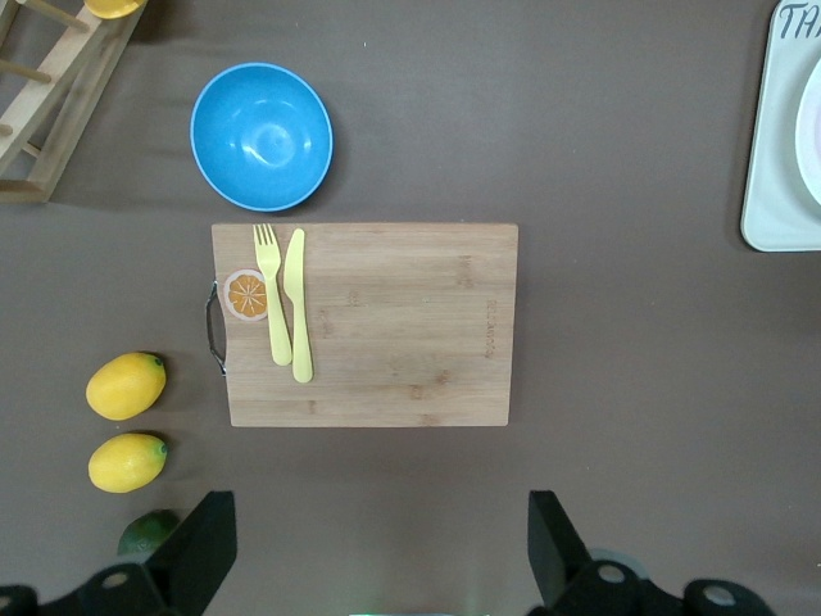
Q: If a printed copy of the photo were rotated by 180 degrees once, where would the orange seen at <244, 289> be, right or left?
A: Right.
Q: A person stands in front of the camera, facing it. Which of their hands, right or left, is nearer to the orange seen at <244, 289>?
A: Right.
